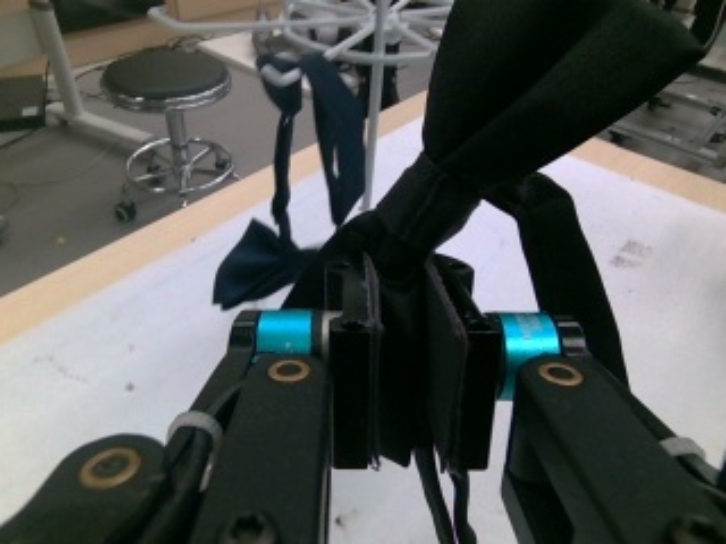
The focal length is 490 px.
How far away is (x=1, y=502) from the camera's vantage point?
24.4cm

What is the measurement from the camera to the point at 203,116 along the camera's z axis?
1.98m

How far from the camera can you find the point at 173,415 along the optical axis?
290 millimetres

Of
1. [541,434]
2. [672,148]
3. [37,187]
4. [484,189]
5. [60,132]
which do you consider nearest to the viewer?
[541,434]

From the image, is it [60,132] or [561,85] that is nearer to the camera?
[561,85]

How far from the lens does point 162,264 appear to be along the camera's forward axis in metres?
0.39

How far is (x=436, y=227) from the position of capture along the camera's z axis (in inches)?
3.41

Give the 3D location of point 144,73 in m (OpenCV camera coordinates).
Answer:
(-0.549, -0.497, 1.202)

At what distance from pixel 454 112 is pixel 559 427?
0.05 metres

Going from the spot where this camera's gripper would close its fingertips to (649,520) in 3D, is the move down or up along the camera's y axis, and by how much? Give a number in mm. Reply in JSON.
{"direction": "down", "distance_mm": 18}

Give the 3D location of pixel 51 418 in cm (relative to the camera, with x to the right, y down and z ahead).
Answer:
(-18.4, 8.6, 28.1)

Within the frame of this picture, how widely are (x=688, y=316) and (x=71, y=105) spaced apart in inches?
77.62

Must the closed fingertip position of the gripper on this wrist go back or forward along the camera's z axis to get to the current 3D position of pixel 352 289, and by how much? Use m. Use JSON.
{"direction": "back", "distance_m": 0.026}

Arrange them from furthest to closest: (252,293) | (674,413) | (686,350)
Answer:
(686,350) → (674,413) → (252,293)

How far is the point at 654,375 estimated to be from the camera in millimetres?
347

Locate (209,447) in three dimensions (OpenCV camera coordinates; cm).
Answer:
(-2.0, 2.3, 6.3)

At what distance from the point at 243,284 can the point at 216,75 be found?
1.14 metres

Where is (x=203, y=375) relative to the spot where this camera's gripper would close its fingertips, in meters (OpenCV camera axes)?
(-0.110, 0.061, 0.201)

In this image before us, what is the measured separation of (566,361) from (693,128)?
101.17 inches

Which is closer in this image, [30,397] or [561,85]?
[561,85]

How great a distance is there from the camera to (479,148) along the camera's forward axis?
0.08 metres

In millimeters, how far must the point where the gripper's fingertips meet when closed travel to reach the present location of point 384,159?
442

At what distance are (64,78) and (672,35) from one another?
2.02 metres

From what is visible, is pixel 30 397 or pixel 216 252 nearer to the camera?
pixel 30 397

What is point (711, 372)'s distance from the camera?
0.35 meters

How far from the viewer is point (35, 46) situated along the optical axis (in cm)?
155.8

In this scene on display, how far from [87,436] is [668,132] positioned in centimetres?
240.6
